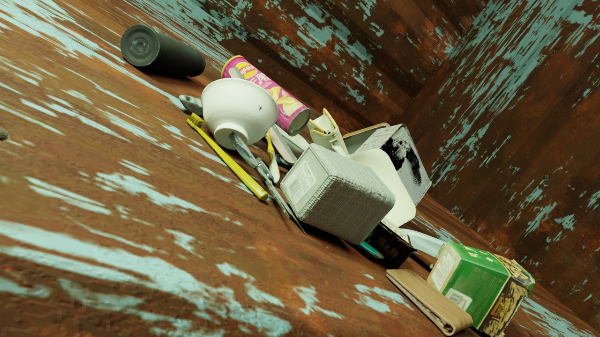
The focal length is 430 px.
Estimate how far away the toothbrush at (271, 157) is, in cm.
70.7
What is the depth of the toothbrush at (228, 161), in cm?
57.7
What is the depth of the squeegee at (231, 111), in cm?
76.3
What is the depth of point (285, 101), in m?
0.875
